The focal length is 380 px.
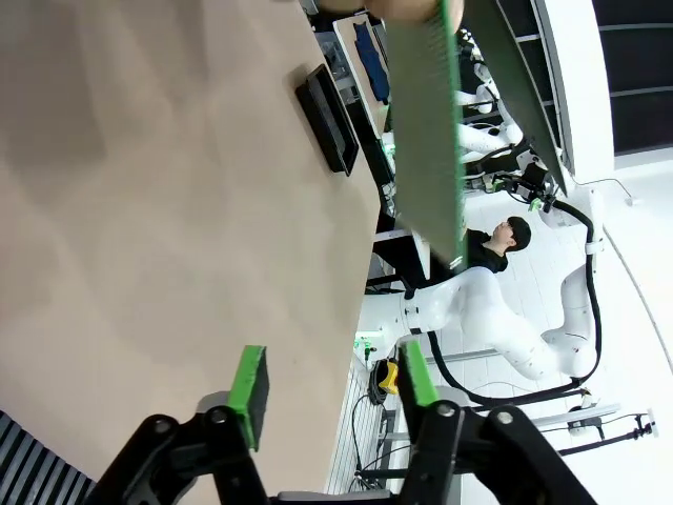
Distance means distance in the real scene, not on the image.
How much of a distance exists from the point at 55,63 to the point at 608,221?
12.722ft

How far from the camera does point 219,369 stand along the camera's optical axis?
305mm

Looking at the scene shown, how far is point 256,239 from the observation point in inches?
15.77

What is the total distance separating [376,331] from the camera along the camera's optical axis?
0.932 metres

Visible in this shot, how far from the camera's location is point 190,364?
276 millimetres

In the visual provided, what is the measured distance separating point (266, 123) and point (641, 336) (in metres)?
2.942

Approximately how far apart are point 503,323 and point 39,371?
84.7 cm

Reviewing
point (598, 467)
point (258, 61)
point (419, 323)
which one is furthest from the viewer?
point (598, 467)

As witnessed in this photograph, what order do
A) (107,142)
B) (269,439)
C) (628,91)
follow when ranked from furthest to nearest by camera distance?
(628,91) > (269,439) > (107,142)

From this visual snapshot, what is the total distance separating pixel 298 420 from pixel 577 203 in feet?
2.637

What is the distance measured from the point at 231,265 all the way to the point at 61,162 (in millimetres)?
189

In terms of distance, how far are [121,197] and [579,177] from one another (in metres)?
4.469

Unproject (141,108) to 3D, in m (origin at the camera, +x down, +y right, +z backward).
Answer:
(-0.122, -0.159, -0.268)

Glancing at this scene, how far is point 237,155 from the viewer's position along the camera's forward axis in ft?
1.289

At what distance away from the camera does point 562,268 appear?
3.088 metres

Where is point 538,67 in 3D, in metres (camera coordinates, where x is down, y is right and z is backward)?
(-2.070, 2.207, -3.381)

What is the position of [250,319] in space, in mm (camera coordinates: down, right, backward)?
(60, -83, -364)

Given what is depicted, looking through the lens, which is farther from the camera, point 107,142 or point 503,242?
point 503,242

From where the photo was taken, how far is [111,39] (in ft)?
0.776

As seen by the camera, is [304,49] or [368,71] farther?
[368,71]

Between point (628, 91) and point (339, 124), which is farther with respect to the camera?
point (628, 91)

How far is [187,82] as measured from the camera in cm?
32.6

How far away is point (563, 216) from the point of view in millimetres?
810
